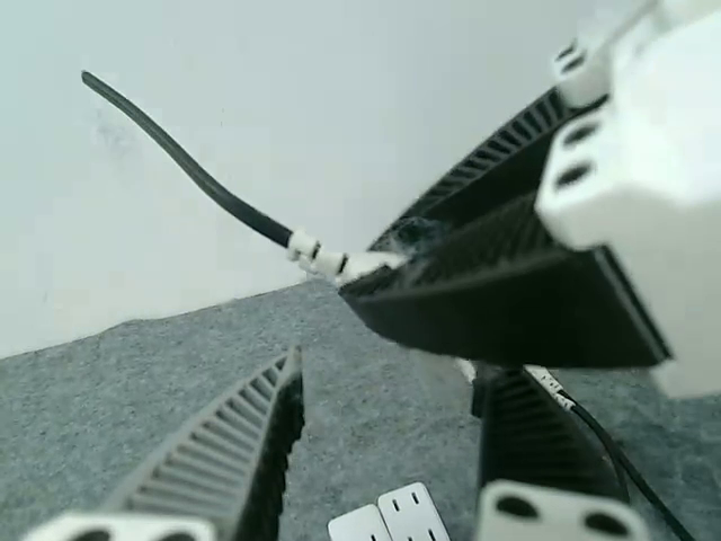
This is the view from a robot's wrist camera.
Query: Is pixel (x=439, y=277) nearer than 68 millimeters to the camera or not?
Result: Nope
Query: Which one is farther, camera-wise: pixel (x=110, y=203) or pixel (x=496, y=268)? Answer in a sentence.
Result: Pixel (x=110, y=203), it's more distant.
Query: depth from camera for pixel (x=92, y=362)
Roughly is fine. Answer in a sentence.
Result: I'd say 458 millimeters.
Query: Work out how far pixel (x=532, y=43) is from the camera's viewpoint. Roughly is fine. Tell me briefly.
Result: Estimated at 504 millimeters.
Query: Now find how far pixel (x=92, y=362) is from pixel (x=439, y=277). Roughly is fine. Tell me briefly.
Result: Around 455 millimeters, point to point.
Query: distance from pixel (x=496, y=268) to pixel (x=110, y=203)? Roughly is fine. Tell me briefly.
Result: Roughly 439 millimeters.
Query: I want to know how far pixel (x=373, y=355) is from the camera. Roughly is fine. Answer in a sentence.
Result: The camera is 429 millimeters from pixel (x=373, y=355).
